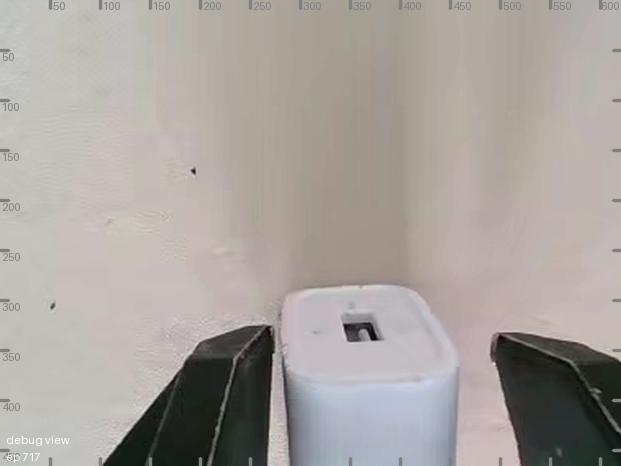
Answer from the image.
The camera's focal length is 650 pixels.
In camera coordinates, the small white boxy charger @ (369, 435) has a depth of 8 centimetres.
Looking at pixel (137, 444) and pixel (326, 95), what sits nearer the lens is pixel (137, 444).
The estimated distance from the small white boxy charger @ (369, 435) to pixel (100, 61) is 7 centimetres.
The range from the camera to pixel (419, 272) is 12 centimetres.
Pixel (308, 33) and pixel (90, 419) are 8 centimetres apart.
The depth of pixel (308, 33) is 11 centimetres.
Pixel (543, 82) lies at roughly 11 centimetres from the camera.
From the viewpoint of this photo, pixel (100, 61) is 11 centimetres away.
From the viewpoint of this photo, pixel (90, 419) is 12 centimetres away.
